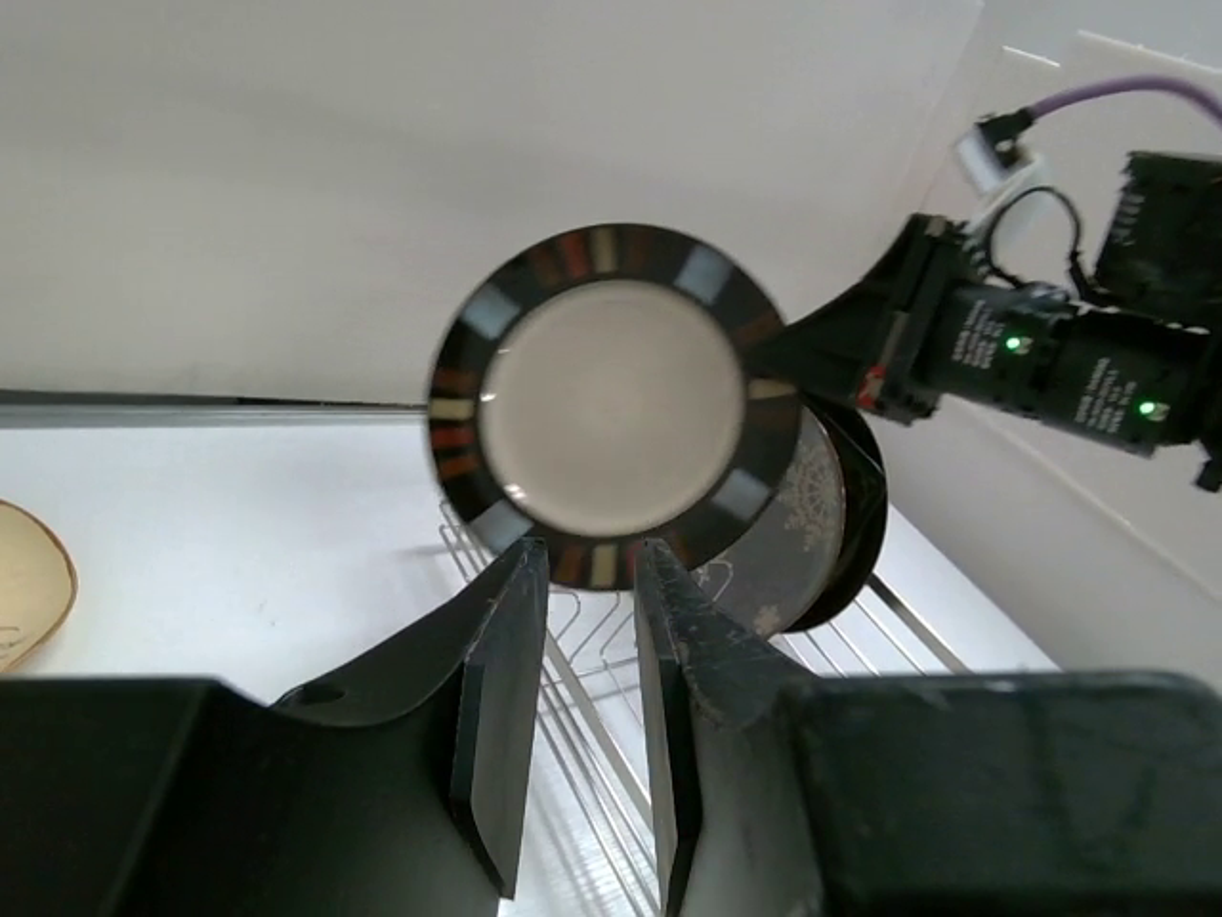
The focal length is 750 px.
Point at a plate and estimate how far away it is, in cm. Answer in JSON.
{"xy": [600, 421], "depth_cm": 44.2}
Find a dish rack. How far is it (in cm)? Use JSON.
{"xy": [587, 816], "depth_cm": 48.3}
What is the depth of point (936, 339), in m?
0.353
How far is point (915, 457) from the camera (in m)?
1.009
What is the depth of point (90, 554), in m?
0.514
